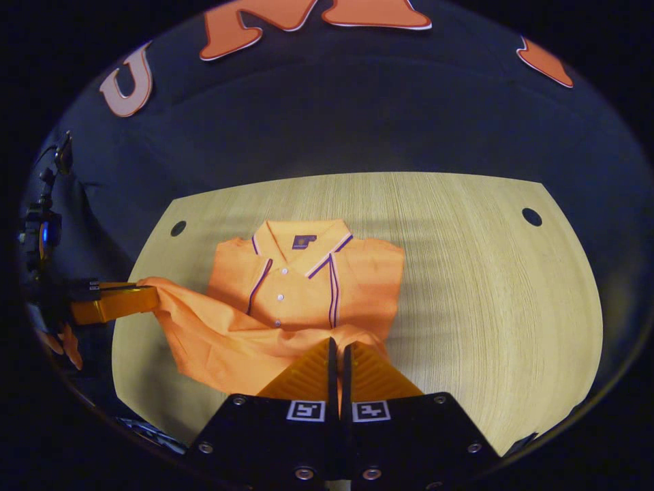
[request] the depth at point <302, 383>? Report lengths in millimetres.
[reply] 87
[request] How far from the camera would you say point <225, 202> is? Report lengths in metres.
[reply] 0.482
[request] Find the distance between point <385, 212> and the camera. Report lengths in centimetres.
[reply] 37.4
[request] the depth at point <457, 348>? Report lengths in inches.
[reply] 8.2
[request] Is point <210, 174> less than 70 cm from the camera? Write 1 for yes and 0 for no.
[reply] 1
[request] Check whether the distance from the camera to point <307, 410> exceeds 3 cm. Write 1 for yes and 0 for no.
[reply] 1
